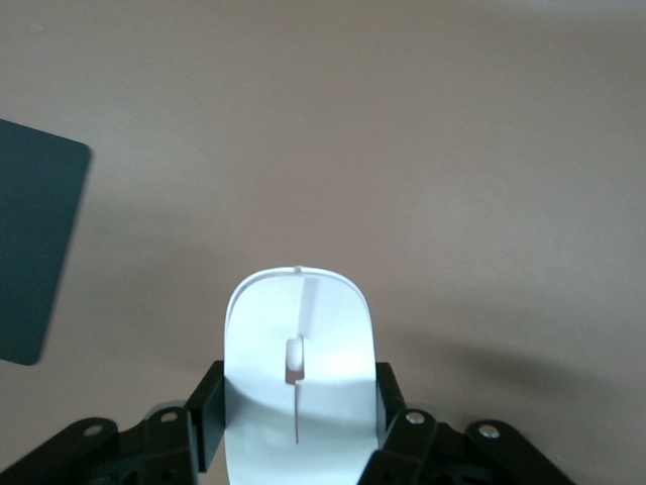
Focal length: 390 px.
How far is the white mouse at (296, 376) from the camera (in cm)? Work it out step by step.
Real size ≈ 5.2 cm
Endpoints: (225, 377), (375, 375)
Size in the image = √((375 − 225)² + (377 − 375)²) = 150 px
Distance from the camera = focal length × real size / size in the image = 390 × 5.2 / 150 = 13.5 cm
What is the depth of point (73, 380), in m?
0.356
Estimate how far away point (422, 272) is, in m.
0.358
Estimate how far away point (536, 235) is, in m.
0.358
